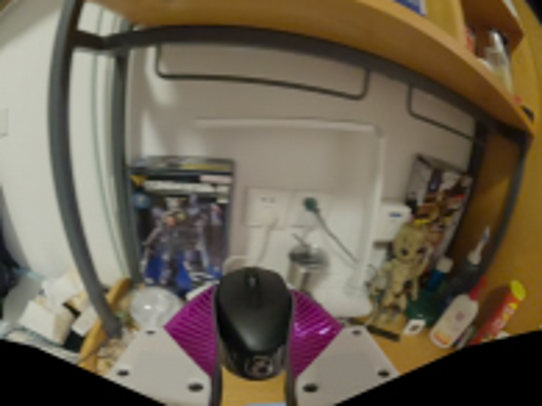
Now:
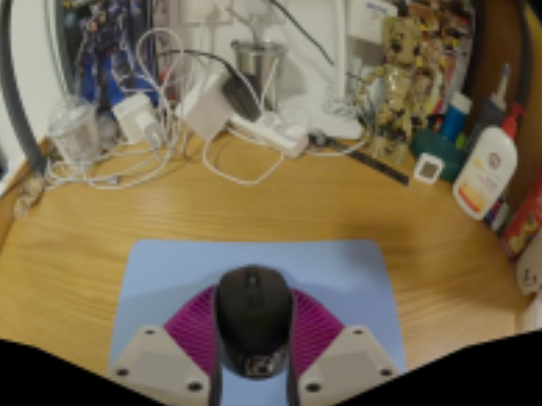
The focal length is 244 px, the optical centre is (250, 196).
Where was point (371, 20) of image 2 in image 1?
[389, 224]
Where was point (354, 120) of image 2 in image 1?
[366, 300]
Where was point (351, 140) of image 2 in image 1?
[363, 317]
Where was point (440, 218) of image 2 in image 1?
[419, 357]
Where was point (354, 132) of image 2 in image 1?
[366, 310]
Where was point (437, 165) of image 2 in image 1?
[420, 324]
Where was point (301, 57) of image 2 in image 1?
[331, 251]
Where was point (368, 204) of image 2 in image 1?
hidden
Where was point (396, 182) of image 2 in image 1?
[392, 342]
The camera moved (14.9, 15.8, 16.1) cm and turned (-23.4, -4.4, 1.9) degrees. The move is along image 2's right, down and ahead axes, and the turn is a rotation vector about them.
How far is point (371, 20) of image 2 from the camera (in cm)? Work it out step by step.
In image 1: (389, 224)
Lens distortion: too large to triangulate
Estimated depth: about 28.9 cm
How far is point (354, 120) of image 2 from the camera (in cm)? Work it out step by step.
In image 1: (366, 300)
Lens distortion: too large to triangulate
Estimated depth: about 39.0 cm
